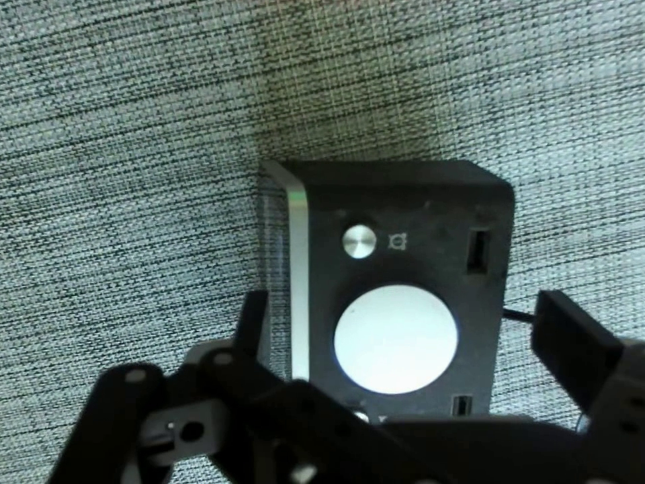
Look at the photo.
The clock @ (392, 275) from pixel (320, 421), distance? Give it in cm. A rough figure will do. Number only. 8
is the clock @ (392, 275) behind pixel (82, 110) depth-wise no
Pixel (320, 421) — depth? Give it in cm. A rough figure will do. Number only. 9
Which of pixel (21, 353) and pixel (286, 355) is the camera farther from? pixel (21, 353)
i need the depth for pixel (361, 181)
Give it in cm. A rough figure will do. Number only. 16
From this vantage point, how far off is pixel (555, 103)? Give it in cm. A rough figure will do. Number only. 21
